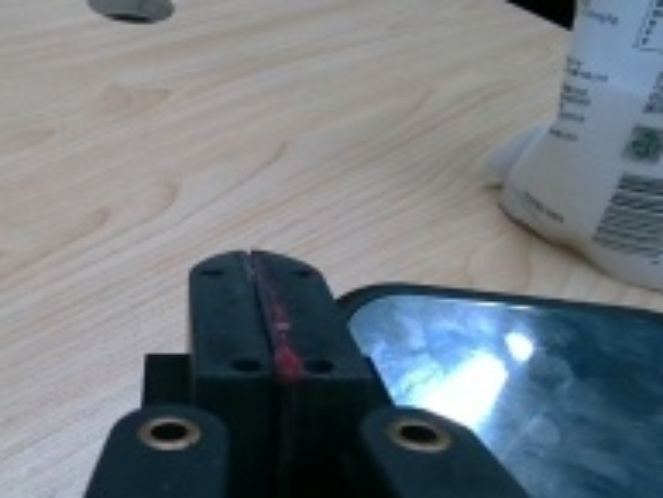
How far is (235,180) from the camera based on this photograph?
0.310 metres

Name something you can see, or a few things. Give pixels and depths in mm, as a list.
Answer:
- lid (561,417): 109 mm

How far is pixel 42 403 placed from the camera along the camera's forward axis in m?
0.201

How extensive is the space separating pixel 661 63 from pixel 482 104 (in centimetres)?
14.7

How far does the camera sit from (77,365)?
0.704 ft

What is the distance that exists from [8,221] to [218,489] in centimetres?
22.2

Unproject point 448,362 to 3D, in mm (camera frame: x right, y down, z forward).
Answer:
(17, 18, 123)

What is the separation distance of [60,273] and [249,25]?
234 millimetres

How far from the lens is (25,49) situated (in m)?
0.350

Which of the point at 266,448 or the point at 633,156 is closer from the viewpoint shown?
the point at 266,448

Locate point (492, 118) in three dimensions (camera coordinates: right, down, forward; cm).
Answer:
(7.9, -6.6, 40.8)

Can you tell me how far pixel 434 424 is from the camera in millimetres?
75

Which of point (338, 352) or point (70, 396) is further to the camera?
point (70, 396)

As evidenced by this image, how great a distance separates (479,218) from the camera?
1.095ft

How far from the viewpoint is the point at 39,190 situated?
27.2 centimetres

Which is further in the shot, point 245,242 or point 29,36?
point 29,36

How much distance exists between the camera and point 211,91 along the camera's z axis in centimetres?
36.1
